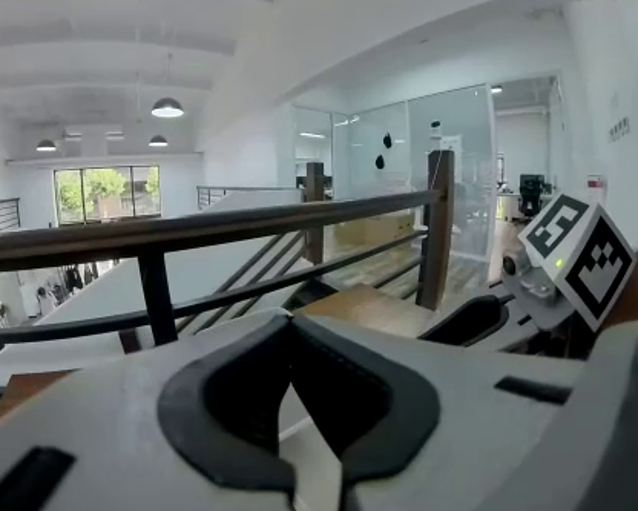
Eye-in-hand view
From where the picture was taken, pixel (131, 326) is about 0.46 metres away.
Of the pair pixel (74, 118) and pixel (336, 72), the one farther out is pixel (74, 118).
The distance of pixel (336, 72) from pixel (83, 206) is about 6.43 metres.
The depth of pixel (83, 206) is 3.94 metres.
